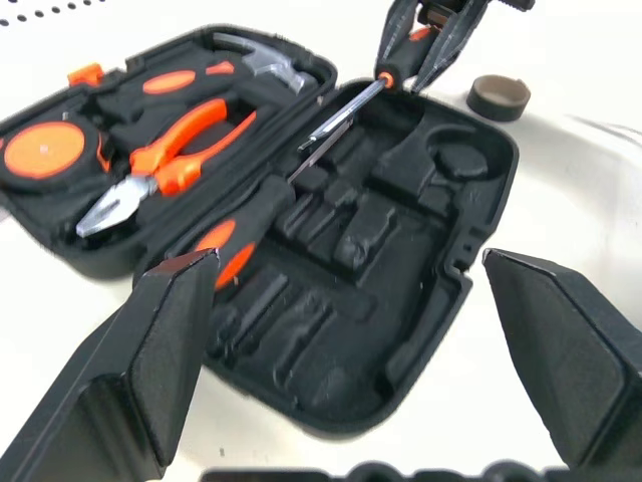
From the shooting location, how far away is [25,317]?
0.634 ft

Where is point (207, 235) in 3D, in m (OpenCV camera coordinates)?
(-0.059, -0.005, 0.205)

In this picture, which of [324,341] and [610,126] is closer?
[324,341]

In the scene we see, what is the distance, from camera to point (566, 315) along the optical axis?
7.1 cm

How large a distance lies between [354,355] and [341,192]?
9.7cm

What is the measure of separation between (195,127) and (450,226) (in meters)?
0.177

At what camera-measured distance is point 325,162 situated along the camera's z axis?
0.865 feet

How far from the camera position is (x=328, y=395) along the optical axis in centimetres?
17.3

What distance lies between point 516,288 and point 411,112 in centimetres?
24.3

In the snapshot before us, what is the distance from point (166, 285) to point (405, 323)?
0.500 feet

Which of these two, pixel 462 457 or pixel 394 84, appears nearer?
pixel 462 457

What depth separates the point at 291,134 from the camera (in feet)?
0.858

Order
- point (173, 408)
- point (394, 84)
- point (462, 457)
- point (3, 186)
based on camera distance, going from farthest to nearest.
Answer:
point (394, 84) → point (3, 186) → point (462, 457) → point (173, 408)

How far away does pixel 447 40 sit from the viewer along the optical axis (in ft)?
0.795

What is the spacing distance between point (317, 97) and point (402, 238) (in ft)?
0.414

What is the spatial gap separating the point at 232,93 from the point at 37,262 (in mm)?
168

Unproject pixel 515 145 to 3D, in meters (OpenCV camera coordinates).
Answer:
(0.134, -0.069, 0.271)

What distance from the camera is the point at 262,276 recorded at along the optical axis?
0.678 feet

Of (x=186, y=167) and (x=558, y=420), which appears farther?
(x=186, y=167)

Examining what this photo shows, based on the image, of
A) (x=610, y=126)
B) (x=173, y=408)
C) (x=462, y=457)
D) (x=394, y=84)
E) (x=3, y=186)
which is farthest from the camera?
(x=610, y=126)

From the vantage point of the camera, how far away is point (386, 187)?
0.256 m

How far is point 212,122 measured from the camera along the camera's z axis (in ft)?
0.900

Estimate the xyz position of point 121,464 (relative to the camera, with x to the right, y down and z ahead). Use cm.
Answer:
(-3.1, 3.5, 6.2)
